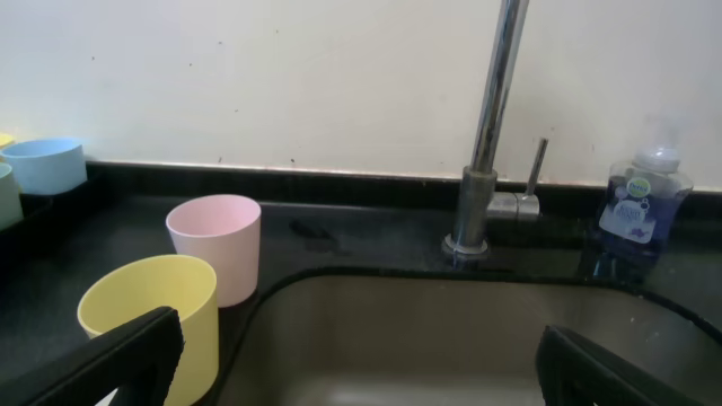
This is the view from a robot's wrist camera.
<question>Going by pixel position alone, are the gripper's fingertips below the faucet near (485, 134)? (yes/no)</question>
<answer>yes</answer>
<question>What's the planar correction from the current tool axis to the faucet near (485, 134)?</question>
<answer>124 mm right, then 39 mm down</answer>
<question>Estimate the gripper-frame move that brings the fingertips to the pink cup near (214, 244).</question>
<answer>118 mm left, then 89 mm down, then 172 mm forward</answer>
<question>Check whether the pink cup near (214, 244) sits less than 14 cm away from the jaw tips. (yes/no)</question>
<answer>no</answer>
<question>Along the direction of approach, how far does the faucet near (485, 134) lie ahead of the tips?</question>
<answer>303 mm</answer>
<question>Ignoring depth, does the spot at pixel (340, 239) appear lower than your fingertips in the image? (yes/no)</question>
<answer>no</answer>
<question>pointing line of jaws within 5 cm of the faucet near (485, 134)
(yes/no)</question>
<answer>no</answer>
